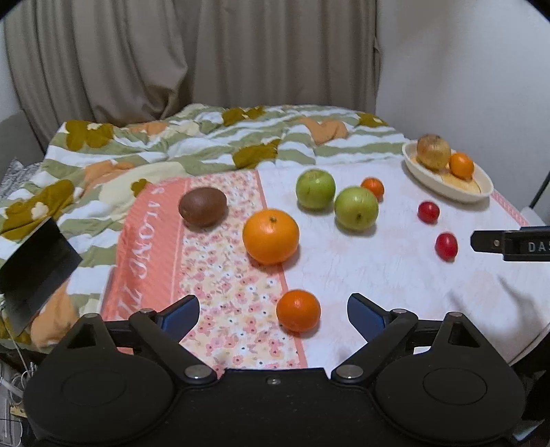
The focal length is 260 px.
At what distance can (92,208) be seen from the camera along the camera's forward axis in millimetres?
614

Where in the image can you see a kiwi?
[203, 206]

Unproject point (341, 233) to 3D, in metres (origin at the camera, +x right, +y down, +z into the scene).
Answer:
(0.081, -0.006, 0.300)

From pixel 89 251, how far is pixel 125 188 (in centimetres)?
21.8

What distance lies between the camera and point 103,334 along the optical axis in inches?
2.86

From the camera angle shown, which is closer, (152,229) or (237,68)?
(152,229)

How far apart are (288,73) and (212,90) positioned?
445mm

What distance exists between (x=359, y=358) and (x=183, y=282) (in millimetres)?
218

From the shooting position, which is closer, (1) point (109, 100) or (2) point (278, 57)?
(1) point (109, 100)

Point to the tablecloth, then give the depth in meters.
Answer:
(378, 261), 0.268 meters

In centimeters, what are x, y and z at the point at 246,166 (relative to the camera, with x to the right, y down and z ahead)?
(-8.4, -22.7, 78.1)

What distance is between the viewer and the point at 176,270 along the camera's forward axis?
0.261 m

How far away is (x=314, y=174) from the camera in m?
0.311

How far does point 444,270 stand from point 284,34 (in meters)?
1.400

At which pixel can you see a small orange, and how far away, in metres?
[298, 310], 0.198 metres

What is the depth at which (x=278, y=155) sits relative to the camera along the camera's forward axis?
0.721m

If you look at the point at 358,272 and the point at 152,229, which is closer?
the point at 358,272

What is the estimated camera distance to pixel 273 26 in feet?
3.365

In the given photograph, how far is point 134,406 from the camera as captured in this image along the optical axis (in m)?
0.043

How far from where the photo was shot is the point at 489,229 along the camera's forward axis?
0.998 feet
